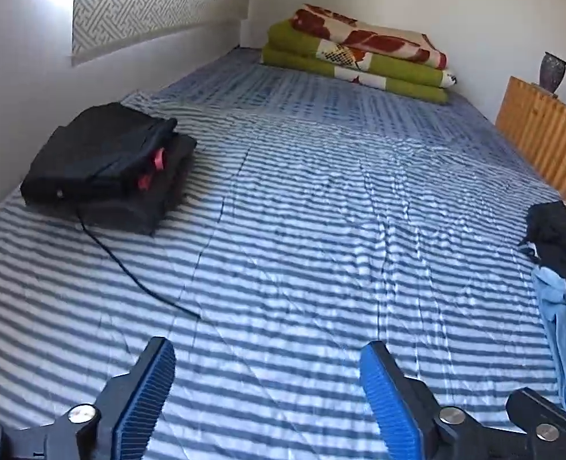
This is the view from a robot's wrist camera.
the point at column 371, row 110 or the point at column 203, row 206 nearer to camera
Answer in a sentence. The nearer one is the point at column 203, row 206.
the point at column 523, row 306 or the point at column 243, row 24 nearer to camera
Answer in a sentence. The nearer one is the point at column 523, row 306.
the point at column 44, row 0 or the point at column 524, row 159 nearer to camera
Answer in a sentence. The nearer one is the point at column 44, row 0.
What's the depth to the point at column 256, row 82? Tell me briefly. Estimated at 1.33 metres.
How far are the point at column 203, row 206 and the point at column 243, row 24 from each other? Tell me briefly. Roughly 1.74 metres in a straight line.
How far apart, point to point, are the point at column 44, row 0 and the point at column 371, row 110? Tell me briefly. About 1.10 metres apart.
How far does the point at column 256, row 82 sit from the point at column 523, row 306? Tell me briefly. Roughly 1.20 metres.
